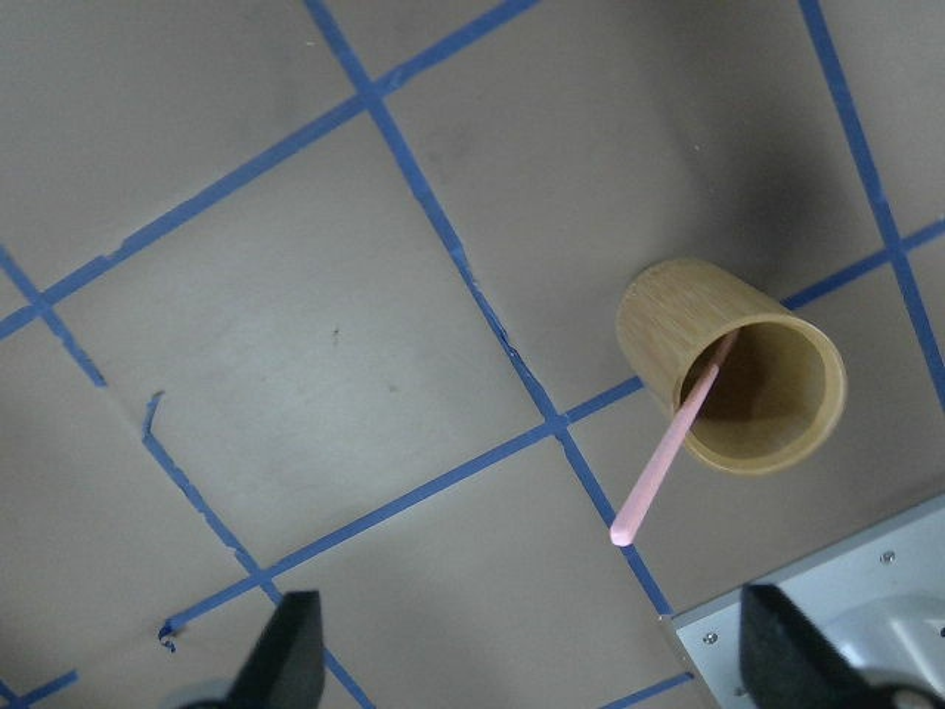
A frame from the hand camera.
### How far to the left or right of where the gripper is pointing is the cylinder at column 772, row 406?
Right: 14.5 centimetres.

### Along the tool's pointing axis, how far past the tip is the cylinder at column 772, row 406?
About 20.7 centimetres.

